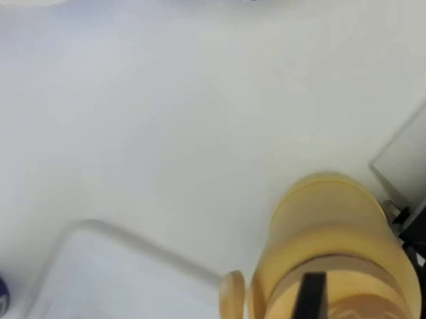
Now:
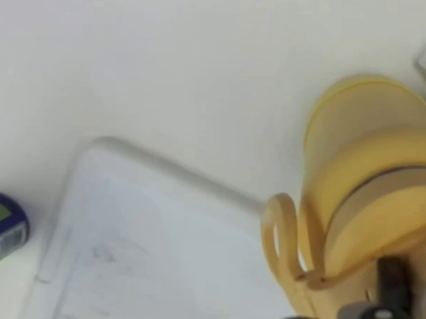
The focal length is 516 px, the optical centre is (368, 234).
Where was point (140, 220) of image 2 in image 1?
[116, 295]
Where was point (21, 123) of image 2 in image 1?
[14, 206]
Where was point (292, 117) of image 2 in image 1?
[262, 208]
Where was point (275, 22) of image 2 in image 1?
[251, 130]
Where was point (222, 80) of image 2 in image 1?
[201, 175]
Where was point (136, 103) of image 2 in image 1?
[123, 192]
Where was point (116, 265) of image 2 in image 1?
out of view
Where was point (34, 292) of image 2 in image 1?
out of view
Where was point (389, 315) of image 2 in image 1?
on the gripper
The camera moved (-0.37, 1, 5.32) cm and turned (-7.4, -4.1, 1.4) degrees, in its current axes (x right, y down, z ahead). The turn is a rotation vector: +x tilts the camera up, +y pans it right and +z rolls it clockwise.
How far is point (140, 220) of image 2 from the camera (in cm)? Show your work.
In image 1: (116, 295)
Lens distortion: small
Without the rotation = (116, 295) rotated by (7.4, 4.1, -1.4) degrees = (163, 233)
Parallax in x = 163 - 140 = 23 px
Pixels from centre = 163 - 368 = -205 px
Depth = (focal length * move right - pixels from centre * move ahead) / parallax = (516 * (-0.37) - (-205) * 5.32) / 23 = (-190.92 - (-1090.6)) / 23 = 899.68 / 23 = 39.1 cm
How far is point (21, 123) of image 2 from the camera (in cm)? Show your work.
In image 1: (14, 206)
Lens distortion: small
Without the rotation = (14, 206) rotated by (7.4, 4.1, -1.4) degrees = (60, 149)
Parallax in x = 60 - 21 = 39 px
Pixels from centre = 60 - 368 = -308 px
Depth = (focal length * move right - pixels from centre * move ahead) / parallax = (516 * (-0.37) - (-308) * 5.32) / 39 = (-190.92 - (-1638.56)) / 39 = 1447.64 / 39 = 37.1 cm
